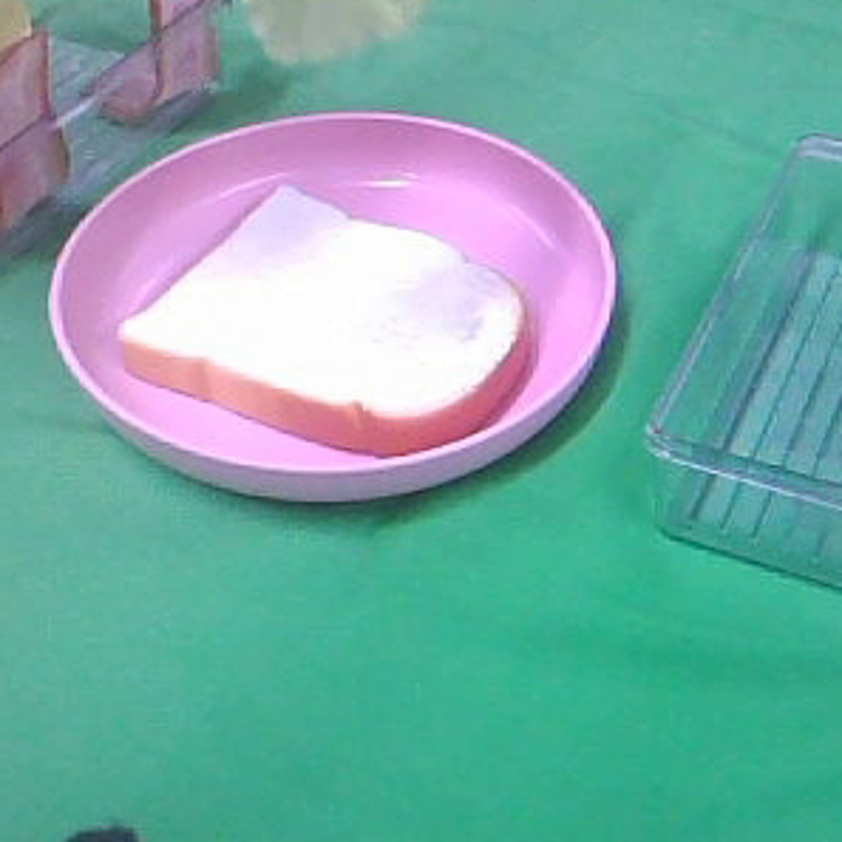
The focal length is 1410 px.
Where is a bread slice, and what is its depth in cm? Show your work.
Position in the image: (352, 335)
Edges: (184, 273), (514, 386)
Size in pixels = √((514 − 184)² + (386 − 273)²) = 349 px
Real size ≈ 13.1 cm
Distance = focal length × real size ÷ size in pixels = 1410 × 13.1 ÷ 349 = 52.9 cm
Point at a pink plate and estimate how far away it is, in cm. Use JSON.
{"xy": [460, 182], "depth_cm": 58.8}
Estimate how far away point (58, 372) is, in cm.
52.8
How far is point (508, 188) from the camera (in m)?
0.577
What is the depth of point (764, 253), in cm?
56.3
